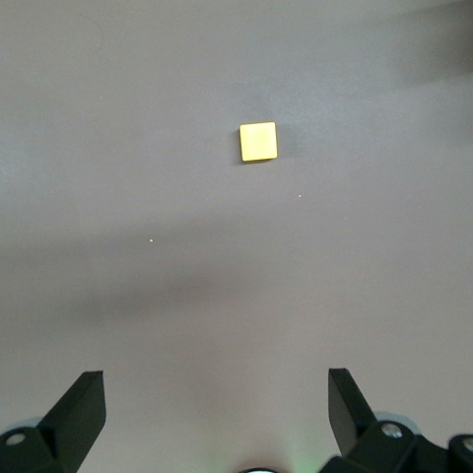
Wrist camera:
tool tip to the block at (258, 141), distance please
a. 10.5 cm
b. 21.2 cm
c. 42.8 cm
c. 42.8 cm
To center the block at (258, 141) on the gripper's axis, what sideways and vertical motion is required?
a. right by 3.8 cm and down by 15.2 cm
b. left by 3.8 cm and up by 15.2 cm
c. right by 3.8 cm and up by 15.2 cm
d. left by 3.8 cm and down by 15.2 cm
c. right by 3.8 cm and up by 15.2 cm
